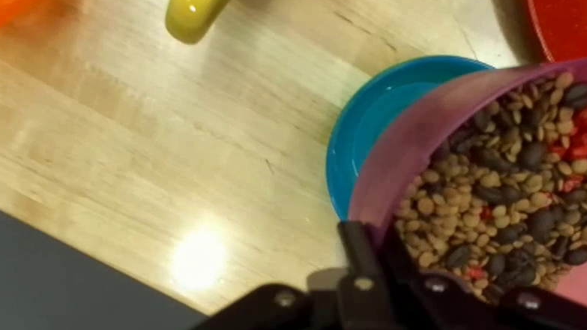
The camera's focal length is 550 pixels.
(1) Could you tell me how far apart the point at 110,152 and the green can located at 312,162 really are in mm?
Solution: not found
